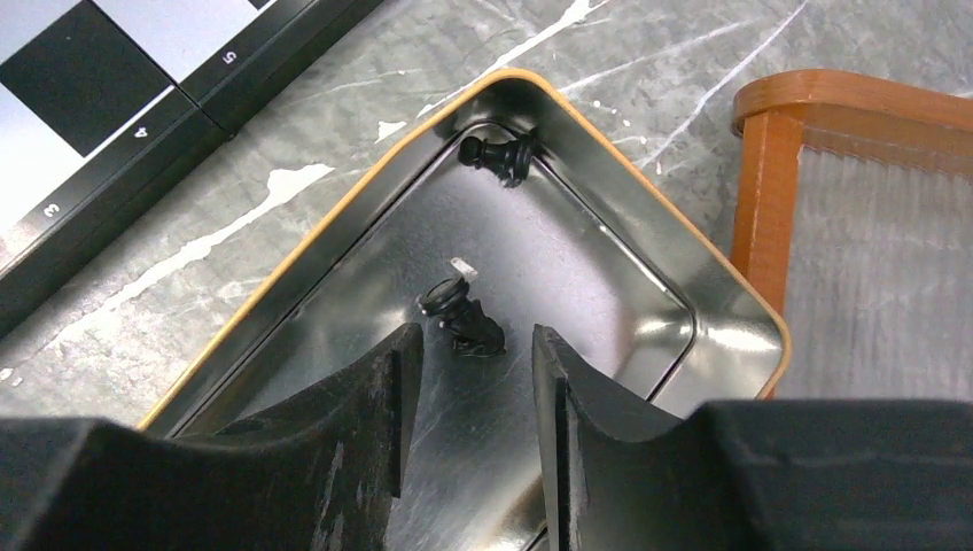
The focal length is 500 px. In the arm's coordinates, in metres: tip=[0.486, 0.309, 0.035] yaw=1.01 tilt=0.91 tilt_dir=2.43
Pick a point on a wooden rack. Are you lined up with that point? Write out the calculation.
Wooden rack: at (763, 172)
Spot straight below the gripper: (469, 331)
Offset right in the image ~ 0.096 m
Offset up in the image ~ 0.053 m
Image right, in the arm's axes = (cos(yaw), sin(yaw)) = (cos(1.01), sin(1.01)) = (0.532, 0.847)
Image up, in the arm's axes = (-sin(yaw), cos(yaw)) = (-0.847, 0.532)
Move = offset right * image right + offset up * image up = 0.096 * (0.532, 0.847) + 0.053 * (-0.847, 0.532) = (0.006, 0.110) m
Target = tip + move = (0.486, 0.309) + (0.006, 0.110) = (0.492, 0.419) m
Length of the move = sqrt(0.006**2 + 0.110**2) = 0.110 m
Lined up (within 0.02 m)? 0.110 >= 0.02, so no
